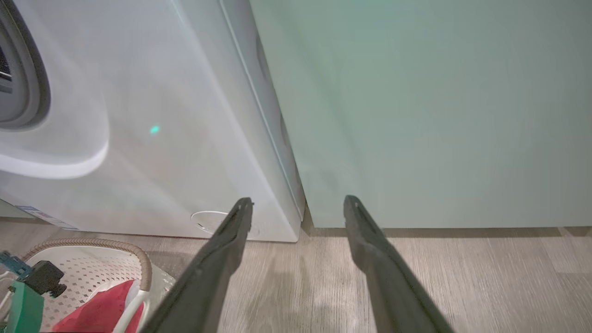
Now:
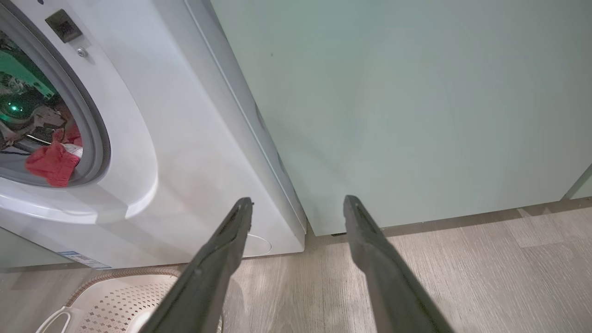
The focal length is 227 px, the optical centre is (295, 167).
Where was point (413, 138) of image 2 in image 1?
[491, 115]
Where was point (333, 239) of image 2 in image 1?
[332, 232]
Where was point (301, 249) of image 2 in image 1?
[295, 238]
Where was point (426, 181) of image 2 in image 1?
[480, 181]
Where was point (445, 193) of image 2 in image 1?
[497, 199]
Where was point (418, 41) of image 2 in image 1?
out of view
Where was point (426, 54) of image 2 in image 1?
out of view
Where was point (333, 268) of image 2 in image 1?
[329, 265]
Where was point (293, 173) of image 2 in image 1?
[298, 146]
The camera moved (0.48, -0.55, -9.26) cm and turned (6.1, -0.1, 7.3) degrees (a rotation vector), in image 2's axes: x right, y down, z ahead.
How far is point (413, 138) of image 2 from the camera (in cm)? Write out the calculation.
Same point in image 1: (491, 115)
Lens distortion: too large to triangulate
Depth by eye ≈ 25.8 cm
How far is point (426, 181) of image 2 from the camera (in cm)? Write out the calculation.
Same point in image 1: (480, 181)
Lens distortion: small
With the camera's turn undone = (480, 181) rotated by (-6.1, 0.1, -7.3) degrees = (484, 181)
Disparity in x = 484 - 426 = 58 px
Pixels from centre = 484 - 295 = 189 px
Depth = (focal length * move right - pixels from centre * move ahead) / disparity = (227 * 0.48 - 189 * (-9.26)) / 58 = (108.96 - (-1750.14)) / 58 = 1859.1 / 58 = 32.1 cm
